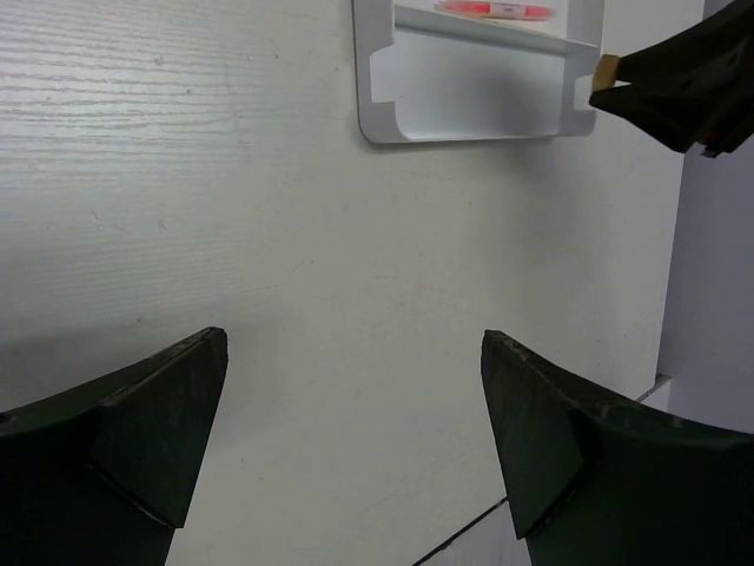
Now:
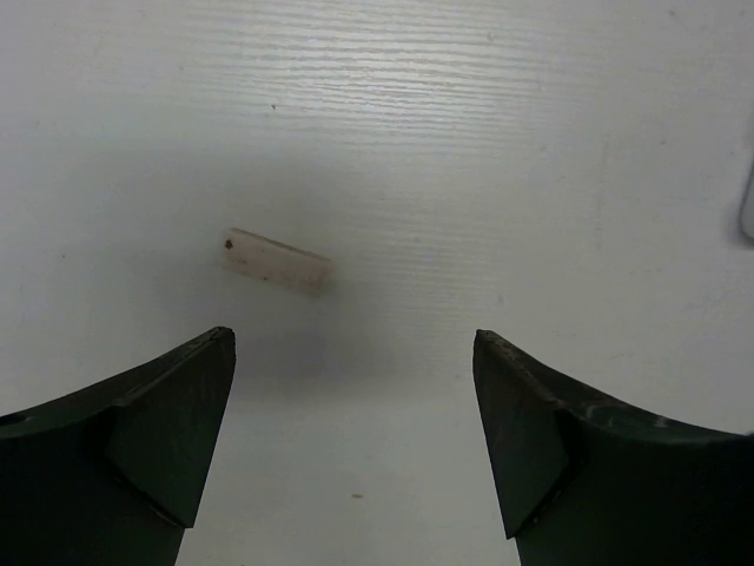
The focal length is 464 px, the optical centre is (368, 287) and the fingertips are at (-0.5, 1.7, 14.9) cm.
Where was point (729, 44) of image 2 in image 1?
out of view
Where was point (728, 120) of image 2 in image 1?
[325, 40]
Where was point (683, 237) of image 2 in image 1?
[321, 145]
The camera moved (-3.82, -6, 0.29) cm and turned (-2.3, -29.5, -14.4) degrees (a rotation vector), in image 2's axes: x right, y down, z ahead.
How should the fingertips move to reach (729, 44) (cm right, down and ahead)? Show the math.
In image 1: out of view, so can't triangulate
Estimated depth ≈ 23.1 cm
Right of the camera ≈ 18.2 cm
Down from the camera ≈ -12.2 cm
Offset = (right, down, depth) - fingertips = (18.2, -12.2, 23.1) - (-0.5, 1.7, 14.9) = (18.7, -13.9, 8.2) cm
Is that point where the fingertips would close? no
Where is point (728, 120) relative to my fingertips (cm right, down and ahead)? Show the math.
In image 1: (325, 40)
Lens distortion: small
With the camera's turn undone = (325, 40) rotated by (2.3, 29.5, 14.4) degrees = (656, 10)
Disparity in y = 10 - 120 = -110 px
Pixels from centre = 10 - 287 = -277 px
Depth = (focal length * move down - pixels from centre * move ahead) / disparity = (464 * (-6) - (-277) * 0.29) / (-110) = (-2784 - (-80.33)) / (-110) = -2703.67 / (-110) = 24.6 cm
Right of the camera ≈ 19.4 cm
Down from the camera ≈ -8.9 cm
Offset = (right, down, depth) - fingertips = (19.4, -8.9, 24.6) - (-0.5, 1.7, 14.9) = (19.9, -10.6, 9.7) cm
Is that point where the fingertips would close? no
